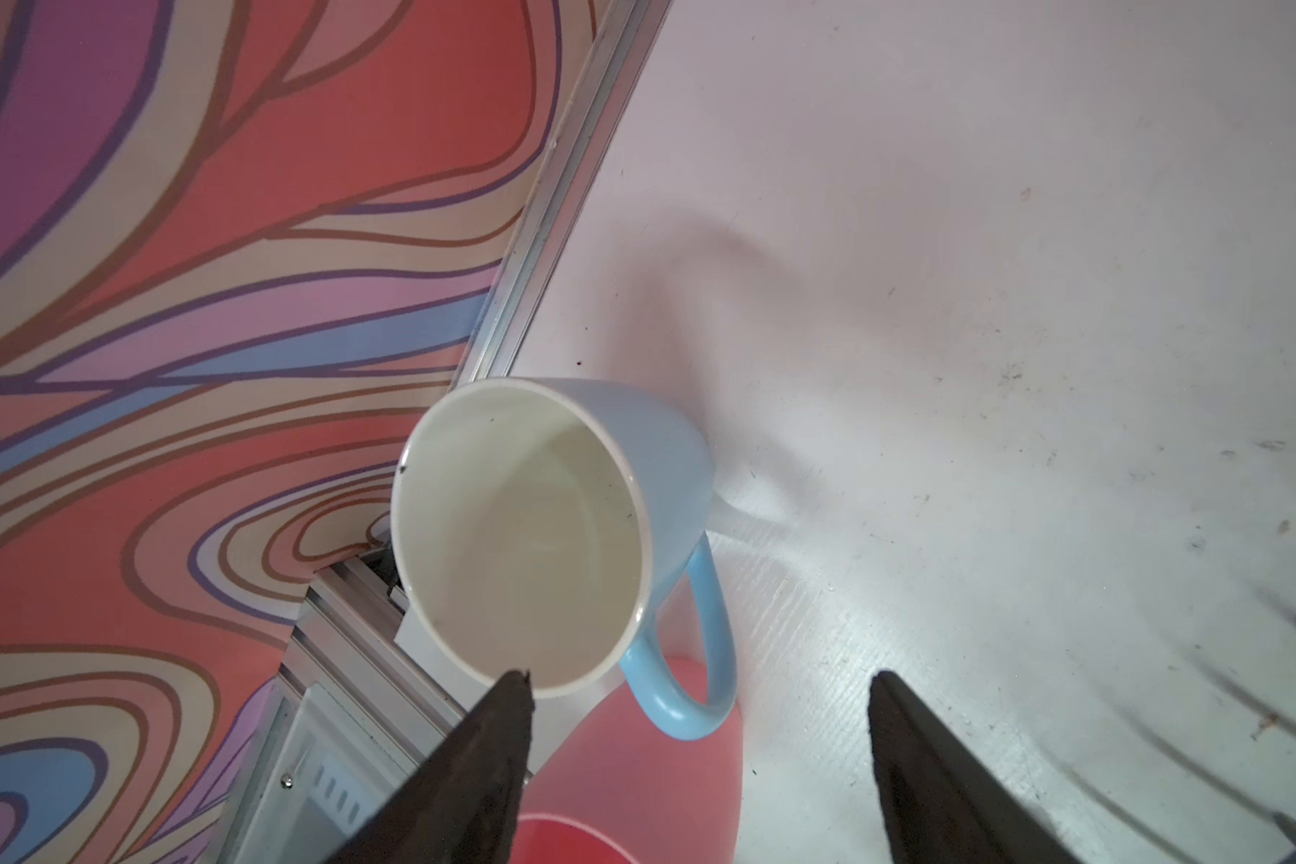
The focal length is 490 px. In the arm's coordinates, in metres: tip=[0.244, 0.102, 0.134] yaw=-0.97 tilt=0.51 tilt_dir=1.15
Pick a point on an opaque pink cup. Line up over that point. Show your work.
Opaque pink cup: pixel (638, 776)
Where the gripper would land: (773, 538)
Error right in the image: about -0.033 m
Error up in the image: about -0.055 m
Image right, in the arm's axes = (cos(yaw), sin(yaw)) = (cos(-0.97), sin(-0.97)) = (0.565, -0.825)
Image up, in the arm's axes = (-sin(yaw), cos(yaw)) = (0.825, 0.565)
Move = error right * image right + error up * image up = -0.033 * (0.565, -0.825) + (-0.055) * (0.825, 0.565) = (-0.064, -0.004) m
New position = tip + move = (0.244, 0.102) + (-0.064, -0.004) = (0.180, 0.098) m
Length of the move = sqrt((-0.064)^2 + (-0.004)^2) = 0.064 m
Lined up already (within 0.02 m)? 0.064 >= 0.02, so no
